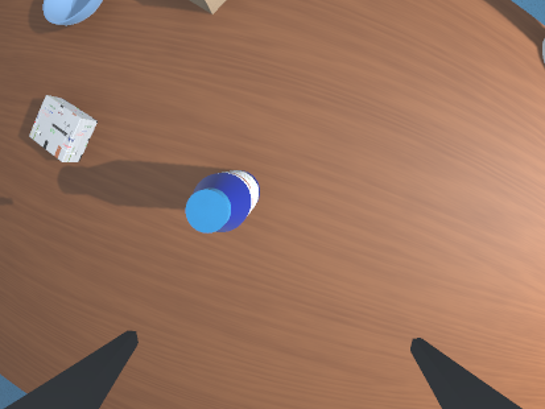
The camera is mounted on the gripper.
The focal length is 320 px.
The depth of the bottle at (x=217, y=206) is 8.3 inches.
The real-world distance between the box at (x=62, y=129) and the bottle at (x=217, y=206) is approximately 10.1 inches.
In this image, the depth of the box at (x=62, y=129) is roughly 12.5 inches.
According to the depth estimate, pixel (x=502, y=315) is 14.2 inches from the camera.
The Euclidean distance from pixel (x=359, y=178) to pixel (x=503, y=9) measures 13.4 inches.
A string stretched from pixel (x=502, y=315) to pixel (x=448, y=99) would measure 12.7 inches.
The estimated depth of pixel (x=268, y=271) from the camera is 14.4 inches.
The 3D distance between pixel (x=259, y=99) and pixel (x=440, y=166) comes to 8.9 inches.
